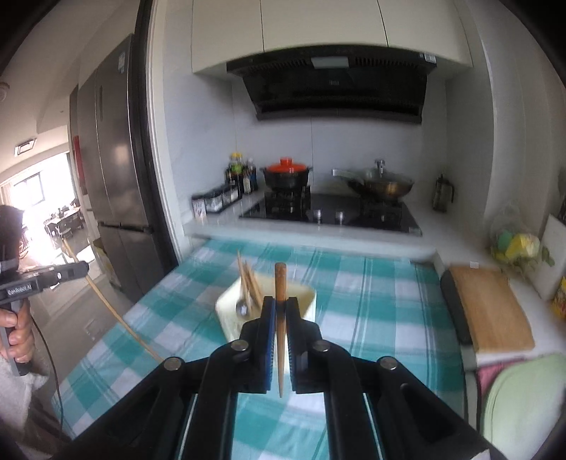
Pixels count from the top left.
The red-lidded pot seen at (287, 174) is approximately 0.208 metres in width.
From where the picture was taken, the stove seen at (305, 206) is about 1.002 metres away.
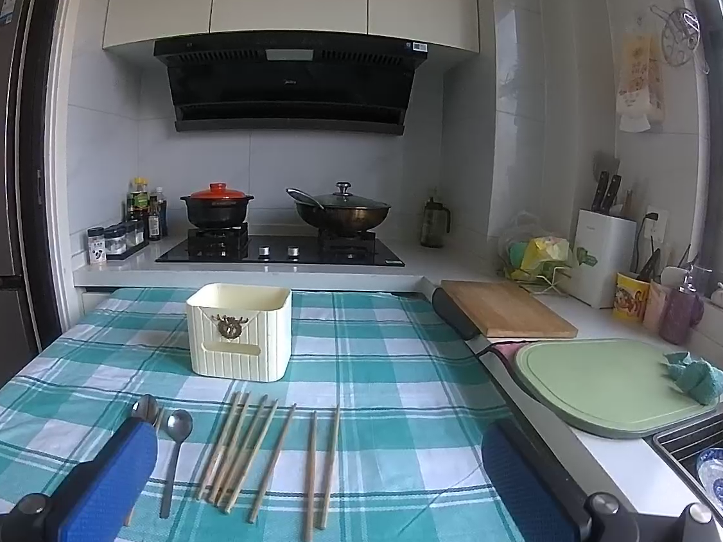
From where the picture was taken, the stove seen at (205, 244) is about 1.272 metres away.
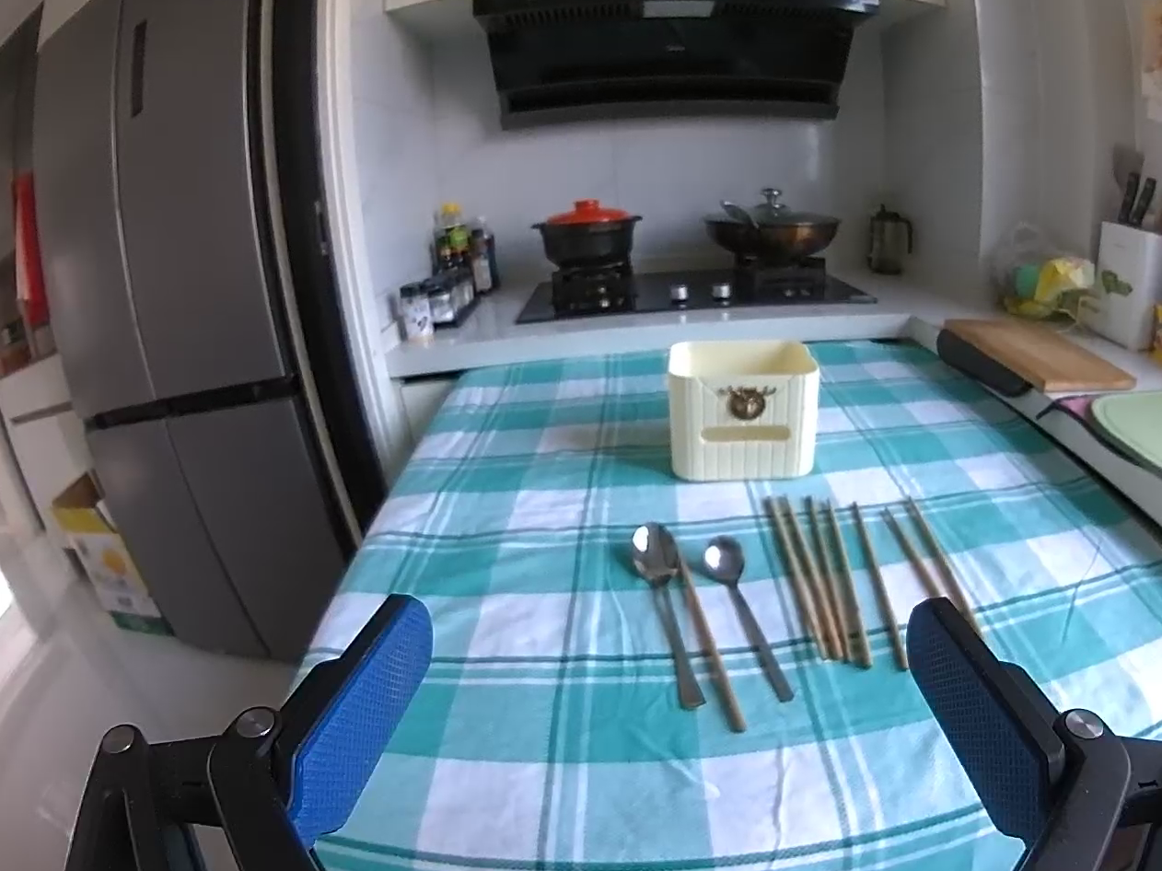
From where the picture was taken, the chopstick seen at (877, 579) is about 0.474 metres away.
